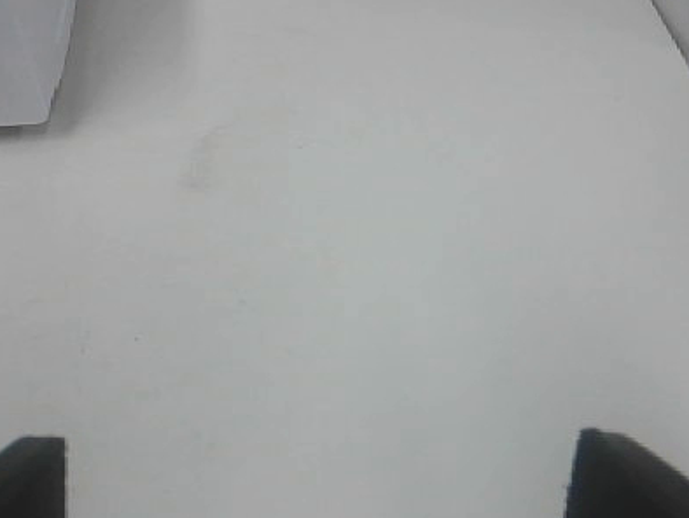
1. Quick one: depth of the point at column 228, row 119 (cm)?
53.5 cm.
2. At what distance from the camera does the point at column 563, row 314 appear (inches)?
17.3 in.
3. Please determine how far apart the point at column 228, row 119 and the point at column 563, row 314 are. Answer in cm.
23.3 cm.
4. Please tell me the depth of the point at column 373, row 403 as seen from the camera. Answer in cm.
40.4 cm.
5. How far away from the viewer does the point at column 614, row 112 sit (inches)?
21.3 in.
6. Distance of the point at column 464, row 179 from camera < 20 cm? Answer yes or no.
No.
